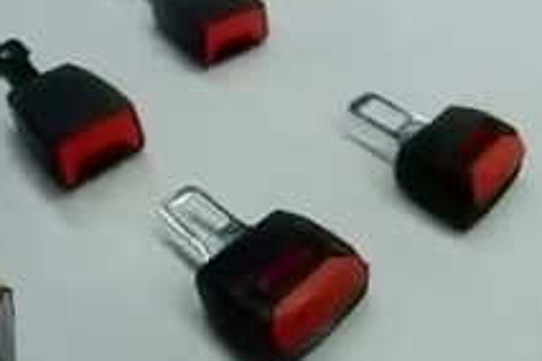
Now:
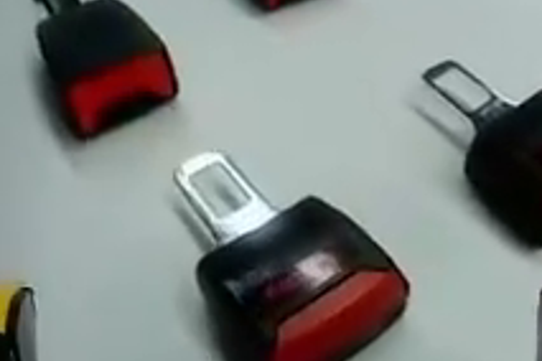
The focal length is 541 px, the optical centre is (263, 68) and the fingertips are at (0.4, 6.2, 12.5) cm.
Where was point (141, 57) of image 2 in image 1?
[114, 114]
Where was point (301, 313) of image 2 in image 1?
[291, 294]
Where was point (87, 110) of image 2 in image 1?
[70, 164]
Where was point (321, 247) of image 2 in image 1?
[298, 244]
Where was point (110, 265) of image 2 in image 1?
[114, 291]
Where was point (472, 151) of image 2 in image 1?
[398, 163]
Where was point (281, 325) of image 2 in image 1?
[276, 306]
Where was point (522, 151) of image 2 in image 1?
[440, 155]
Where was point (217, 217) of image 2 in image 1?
[202, 240]
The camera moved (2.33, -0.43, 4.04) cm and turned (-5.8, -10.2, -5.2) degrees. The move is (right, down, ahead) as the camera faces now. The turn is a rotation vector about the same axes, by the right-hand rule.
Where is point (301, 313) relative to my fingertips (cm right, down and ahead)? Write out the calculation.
In image 1: (291, 294)
Lens distortion: large, but it has little effect on this depth
With the camera's turn undone = (291, 294) rotated by (5.8, 10.2, 5.2) degrees = (368, 242)
Parallax in y = 242 − 313 = -71 px
Pixels from centre = 242 − 68 = 174 px
Depth = (focal length × move down − pixels from centre × move ahead) ÷ parallax = (541 × (-0.43) − 174 × 4.04) ÷ (-71) = (-232.63 − 702.96) ÷ (-71) = -935.59 ÷ (-71) = 13.2 cm
Right of the camera ≈ 1.0 cm
Down from the camera ≈ 6.5 cm
From the fingertips = (right, down, depth) − fingertips = (1.0, 6.5, 13.2) − (0.4, 6.2, 12.5) = (0.6, 0.3, 0.7) cm
Between the fingers? maybe
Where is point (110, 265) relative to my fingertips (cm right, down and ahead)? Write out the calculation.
In image 1: (114, 291)
Lens distortion: large, but it has little effect on this depth
With the camera's turn undone = (114, 291) rotated by (5.8, 10.2, 5.2) degrees = (201, 214)
Parallax in x = 201 − 110 = 91 px
Pixels from centre = 201 − 263 = -62 px
Depth = (focal length × move right − pixels from centre × move ahead) ÷ parallax = (541 × 2.33 − (-62) × 4.04) ÷ 91 = (1260.53 − (-250.48)) ÷ 91 = 1511.01 ÷ 91 = 16.6 cm
Right of the camera ≈ -5.1 cm
Down from the camera ≈ 6.6 cm
From the fingertips = (right, down, depth) − fingertips = (-5.1, 6.6, 16.6) − (0.4, 6.2, 12.5) = (-5.5, 0.4, 4.1) cm
Between the fingers? no
